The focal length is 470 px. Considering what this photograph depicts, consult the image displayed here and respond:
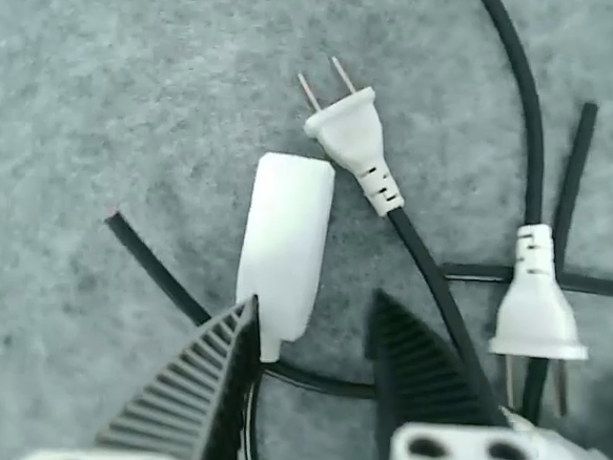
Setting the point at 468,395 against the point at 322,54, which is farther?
the point at 322,54

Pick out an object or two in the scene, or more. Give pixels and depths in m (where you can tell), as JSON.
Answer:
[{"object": "loose two-prong plug", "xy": [345, 129], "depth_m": 0.150}, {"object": "white outlet block", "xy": [285, 239]}]

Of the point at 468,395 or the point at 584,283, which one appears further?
the point at 584,283

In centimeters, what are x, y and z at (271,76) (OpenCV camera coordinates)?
(-1.2, -5.4, 16.7)

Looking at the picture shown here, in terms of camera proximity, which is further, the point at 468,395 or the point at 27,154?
the point at 27,154

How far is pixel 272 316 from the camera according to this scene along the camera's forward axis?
12.9 centimetres

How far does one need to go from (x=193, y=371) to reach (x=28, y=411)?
84 mm

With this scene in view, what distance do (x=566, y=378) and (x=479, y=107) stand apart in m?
0.092

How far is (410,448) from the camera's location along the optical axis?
0.073 metres

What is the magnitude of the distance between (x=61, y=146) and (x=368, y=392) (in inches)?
5.10

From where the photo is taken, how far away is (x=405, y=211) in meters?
0.157

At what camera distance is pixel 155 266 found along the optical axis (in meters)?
0.153

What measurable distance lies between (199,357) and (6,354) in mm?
87

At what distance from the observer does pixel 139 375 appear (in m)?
0.149

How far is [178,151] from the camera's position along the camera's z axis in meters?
0.162

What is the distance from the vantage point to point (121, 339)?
151 mm

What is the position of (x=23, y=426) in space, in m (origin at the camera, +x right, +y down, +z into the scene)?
(-0.087, 0.060, 0.146)

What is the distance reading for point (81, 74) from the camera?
6.60 inches
